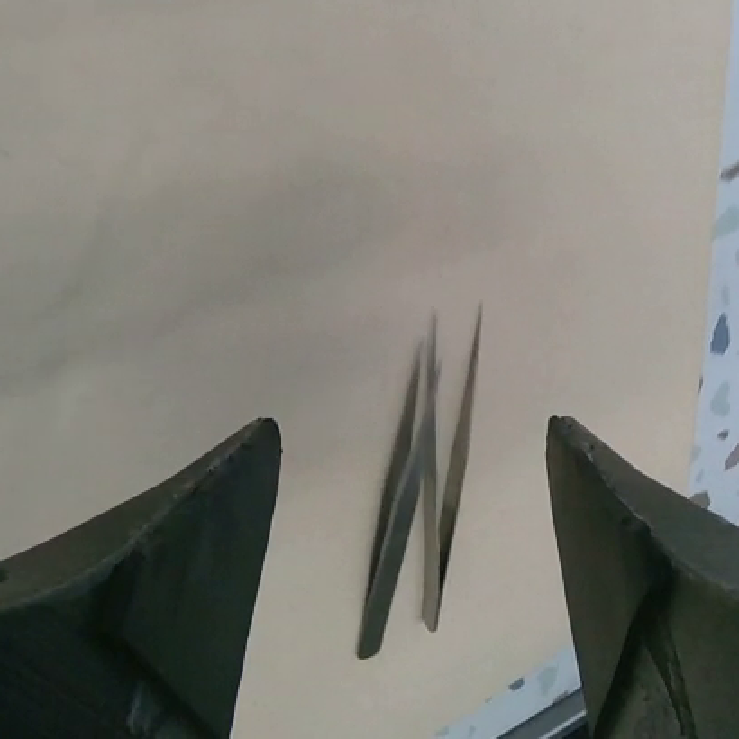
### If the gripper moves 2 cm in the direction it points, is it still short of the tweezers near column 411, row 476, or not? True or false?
True.

